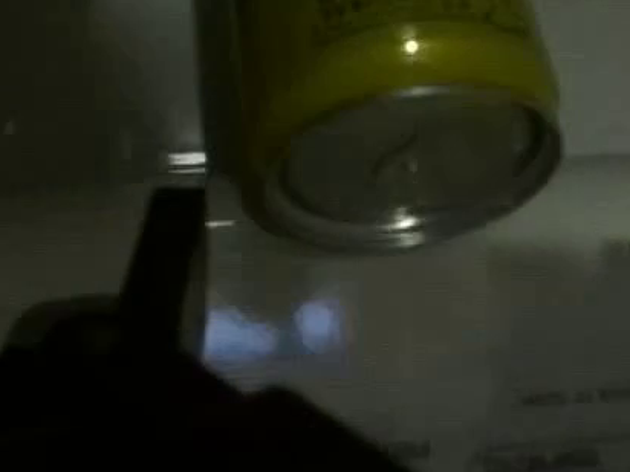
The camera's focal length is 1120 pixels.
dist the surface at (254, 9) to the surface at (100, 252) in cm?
5.8 cm.
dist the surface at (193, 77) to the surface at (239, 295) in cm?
10.7 cm.
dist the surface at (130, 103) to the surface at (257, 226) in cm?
10.0 cm.
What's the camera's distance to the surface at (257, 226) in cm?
21.9 cm.
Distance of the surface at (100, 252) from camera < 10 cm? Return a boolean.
False
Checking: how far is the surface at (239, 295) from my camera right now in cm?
21.6 cm.
